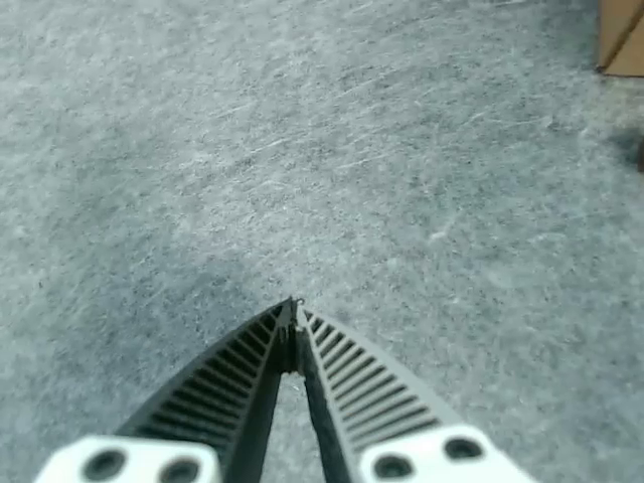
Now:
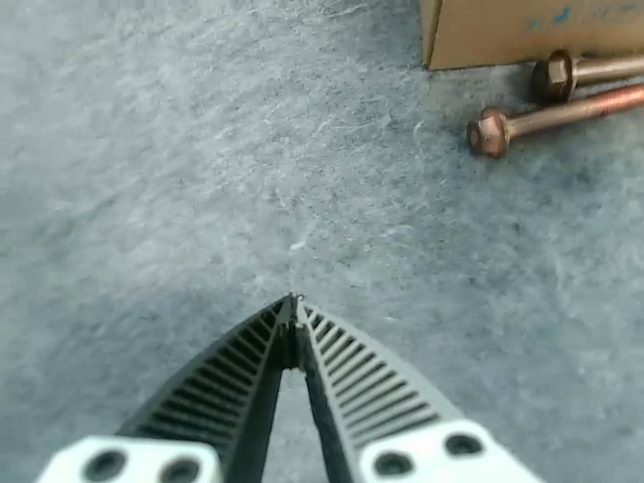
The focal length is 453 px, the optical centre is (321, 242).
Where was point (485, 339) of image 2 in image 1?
[634, 370]
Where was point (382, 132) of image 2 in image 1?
[542, 132]
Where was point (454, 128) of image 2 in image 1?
[623, 140]
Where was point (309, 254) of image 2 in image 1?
[448, 246]
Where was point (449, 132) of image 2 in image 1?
[617, 143]
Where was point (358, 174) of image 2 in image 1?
[510, 172]
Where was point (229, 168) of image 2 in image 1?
[372, 145]
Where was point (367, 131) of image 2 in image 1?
[525, 129]
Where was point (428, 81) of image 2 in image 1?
[599, 85]
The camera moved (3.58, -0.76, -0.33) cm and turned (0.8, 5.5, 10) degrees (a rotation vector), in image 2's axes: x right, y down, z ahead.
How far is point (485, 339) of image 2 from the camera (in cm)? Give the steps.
In image 1: (634, 370)
Lens distortion: small
With the camera's turn undone = (634, 370) rotated by (-0.8, -5.5, -10) degrees = (591, 319)
Disparity in x = 591 - 485 = 106 px
Pixels from centre = 591 - 321 = 270 px
Depth = (focal length · move right - pixels from centre · move ahead) / disparity = (453 · 3.58 - 270 · (-0.33)) / 106 = (1621.74 - (-89.1)) / 106 = 1710.84 / 106 = 16.1 cm
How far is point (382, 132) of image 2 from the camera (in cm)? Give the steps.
In image 1: (542, 132)
Lens distortion: small
With the camera's turn undone = (542, 132) rotated by (-0.8, -5.5, -10) degrees = (469, 111)
Disparity in x = 469 - 382 = 87 px
Pixels from centre = 469 - 321 = 148 px
Depth = (focal length · move right - pixels from centre · move ahead) / disparity = (453 · 3.58 - 148 · (-0.33)) / 87 = (1621.74 - (-48.84)) / 87 = 1670.58 / 87 = 19.2 cm
